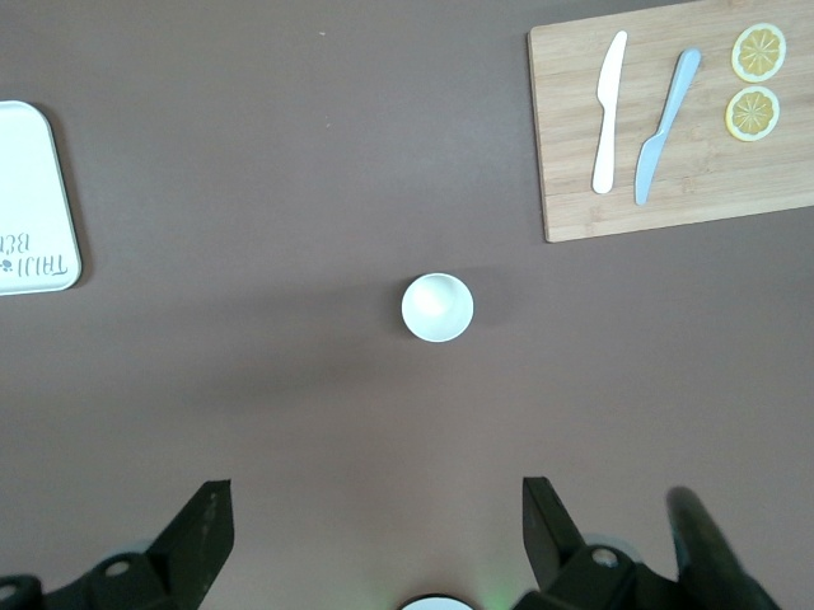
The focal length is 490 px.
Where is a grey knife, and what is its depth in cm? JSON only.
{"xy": [667, 123], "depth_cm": 55.5}
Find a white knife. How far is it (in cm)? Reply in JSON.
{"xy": [609, 111], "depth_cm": 55.5}
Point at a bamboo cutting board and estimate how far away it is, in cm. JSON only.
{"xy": [674, 192], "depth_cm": 57.2}
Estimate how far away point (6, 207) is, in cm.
58.5
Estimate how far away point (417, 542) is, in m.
0.68
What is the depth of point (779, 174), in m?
0.57
